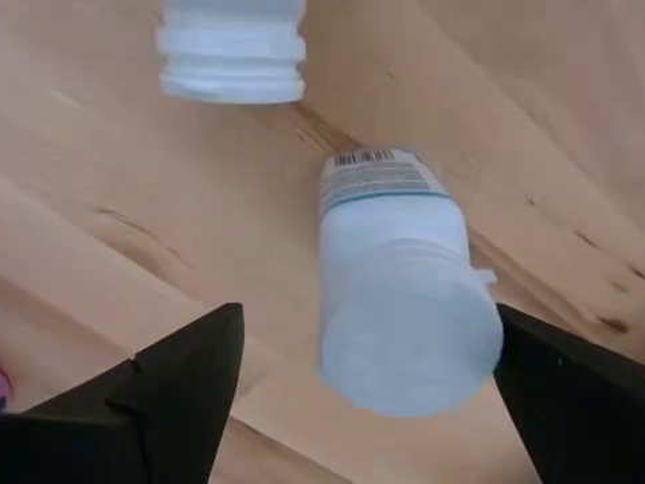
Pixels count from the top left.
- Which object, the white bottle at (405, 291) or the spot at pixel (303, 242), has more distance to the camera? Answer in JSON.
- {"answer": "spot at pixel (303, 242)"}
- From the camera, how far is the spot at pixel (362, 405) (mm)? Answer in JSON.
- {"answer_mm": 95}
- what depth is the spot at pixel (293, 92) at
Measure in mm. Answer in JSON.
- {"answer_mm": 116}
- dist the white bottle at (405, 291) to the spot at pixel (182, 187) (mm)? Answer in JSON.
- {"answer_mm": 108}
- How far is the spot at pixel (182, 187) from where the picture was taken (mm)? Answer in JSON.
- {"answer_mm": 163}
